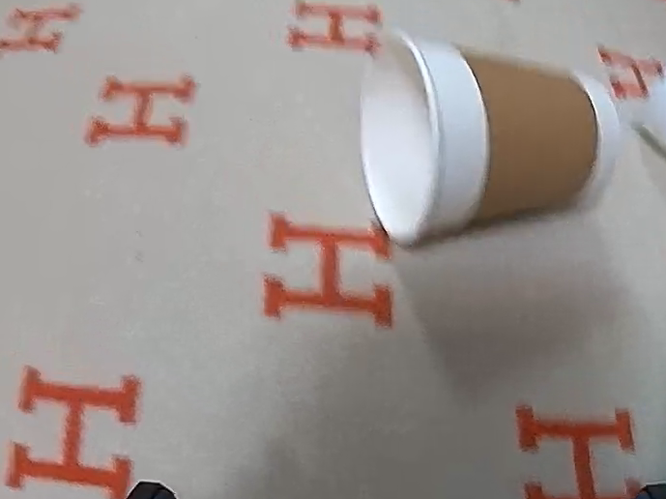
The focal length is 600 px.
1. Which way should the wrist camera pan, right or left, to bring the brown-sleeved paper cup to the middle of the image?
right
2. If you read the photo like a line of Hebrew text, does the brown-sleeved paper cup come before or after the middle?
before
